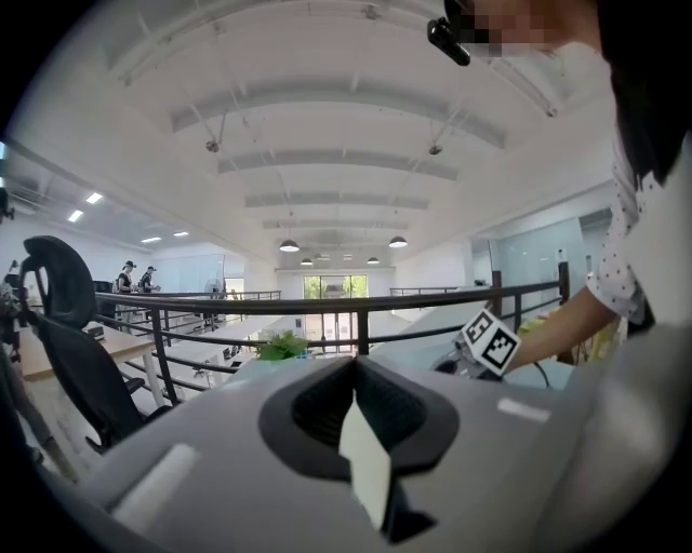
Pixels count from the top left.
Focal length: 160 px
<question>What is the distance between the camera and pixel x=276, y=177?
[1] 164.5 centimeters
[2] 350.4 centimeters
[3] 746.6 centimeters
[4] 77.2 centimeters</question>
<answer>2</answer>
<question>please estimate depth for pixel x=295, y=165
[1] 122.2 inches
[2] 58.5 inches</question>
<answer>1</answer>
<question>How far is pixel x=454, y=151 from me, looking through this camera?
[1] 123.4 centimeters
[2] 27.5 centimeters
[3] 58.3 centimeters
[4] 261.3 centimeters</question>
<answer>4</answer>
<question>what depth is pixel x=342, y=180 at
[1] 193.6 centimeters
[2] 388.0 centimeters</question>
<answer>2</answer>
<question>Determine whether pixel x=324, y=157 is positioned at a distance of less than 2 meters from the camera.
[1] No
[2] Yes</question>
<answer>1</answer>
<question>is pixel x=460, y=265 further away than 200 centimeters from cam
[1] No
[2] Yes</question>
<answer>2</answer>
